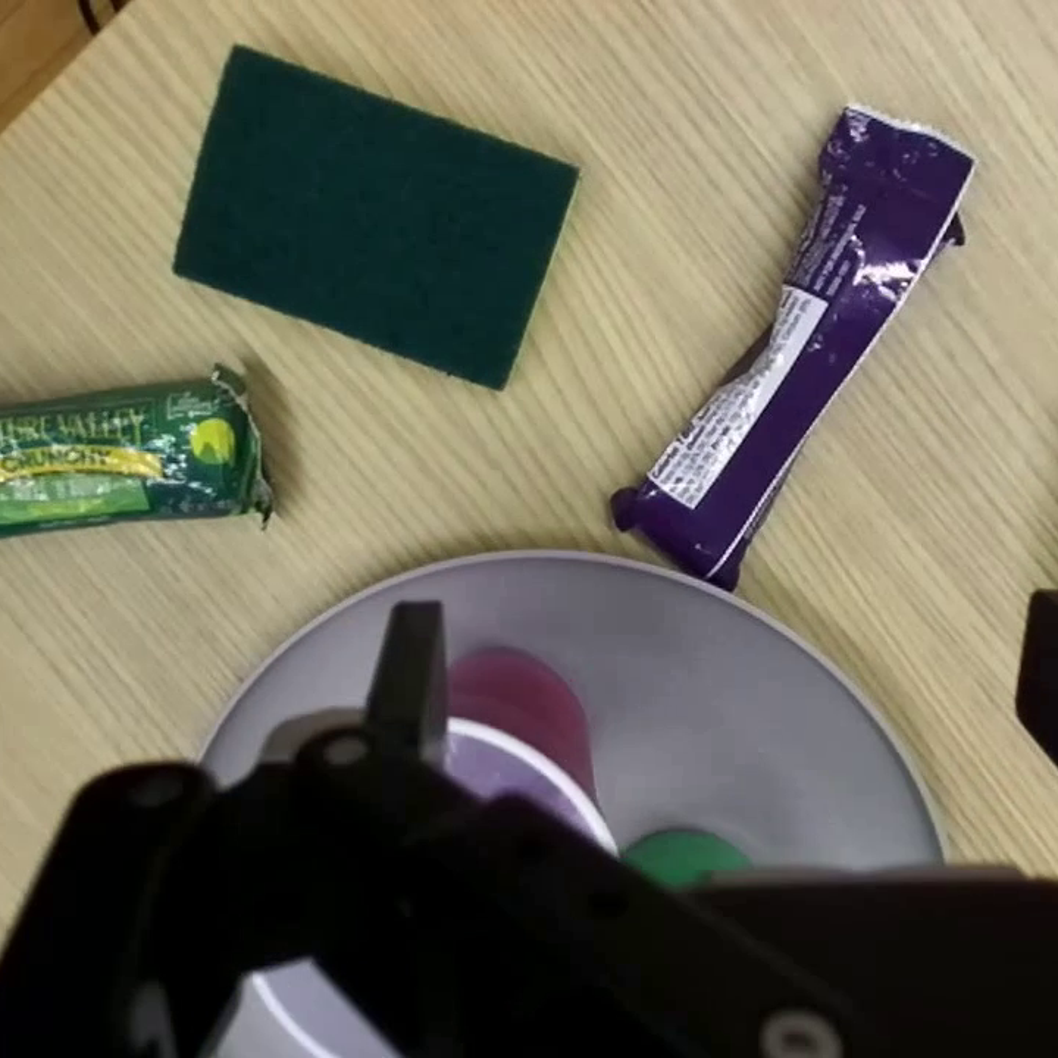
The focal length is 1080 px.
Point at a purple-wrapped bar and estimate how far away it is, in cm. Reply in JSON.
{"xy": [832, 325], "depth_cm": 29.8}
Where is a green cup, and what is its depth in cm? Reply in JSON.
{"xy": [684, 858], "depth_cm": 35.4}
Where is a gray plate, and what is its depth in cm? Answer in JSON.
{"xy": [716, 691], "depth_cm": 34.7}
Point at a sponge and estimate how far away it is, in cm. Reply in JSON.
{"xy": [378, 219], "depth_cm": 31.9}
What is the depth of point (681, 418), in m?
0.34
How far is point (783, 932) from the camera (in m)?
0.09
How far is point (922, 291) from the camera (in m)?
0.33
